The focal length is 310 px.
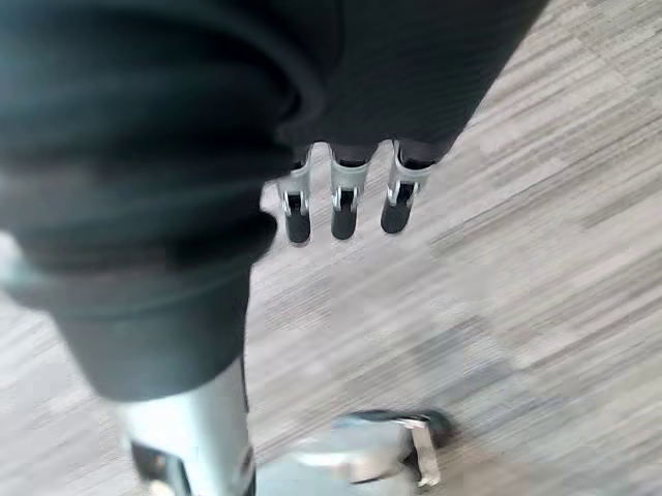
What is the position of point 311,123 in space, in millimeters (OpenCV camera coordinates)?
(-3, -34, 76)

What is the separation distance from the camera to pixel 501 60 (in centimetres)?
7.2

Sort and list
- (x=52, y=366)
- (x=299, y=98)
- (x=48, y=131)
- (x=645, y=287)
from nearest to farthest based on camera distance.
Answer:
1. (x=48, y=131)
2. (x=299, y=98)
3. (x=645, y=287)
4. (x=52, y=366)

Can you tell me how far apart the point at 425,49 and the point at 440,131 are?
0.03m

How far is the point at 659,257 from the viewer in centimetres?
49.9

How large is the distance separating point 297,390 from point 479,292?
0.36 metres

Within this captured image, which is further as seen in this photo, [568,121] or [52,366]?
[52,366]

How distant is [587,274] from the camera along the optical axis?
51.8cm

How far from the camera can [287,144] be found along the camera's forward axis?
7.0 centimetres

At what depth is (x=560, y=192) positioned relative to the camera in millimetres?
539

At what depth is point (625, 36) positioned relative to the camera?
0.56 meters

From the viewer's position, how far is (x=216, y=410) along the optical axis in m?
0.07

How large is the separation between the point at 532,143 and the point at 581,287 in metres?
0.27

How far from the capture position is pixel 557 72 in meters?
0.57

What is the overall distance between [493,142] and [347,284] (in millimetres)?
378

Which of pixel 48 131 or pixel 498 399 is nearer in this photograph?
pixel 48 131

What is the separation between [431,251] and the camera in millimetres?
564

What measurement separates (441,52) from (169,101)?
0.05m

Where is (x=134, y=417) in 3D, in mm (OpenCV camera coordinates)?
(-41, 34, 67)

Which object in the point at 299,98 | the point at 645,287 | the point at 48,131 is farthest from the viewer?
the point at 645,287

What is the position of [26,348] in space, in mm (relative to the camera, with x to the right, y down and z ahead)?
(-695, 207, 723)

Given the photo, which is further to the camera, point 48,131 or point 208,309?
point 208,309

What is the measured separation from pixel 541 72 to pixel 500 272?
388 mm
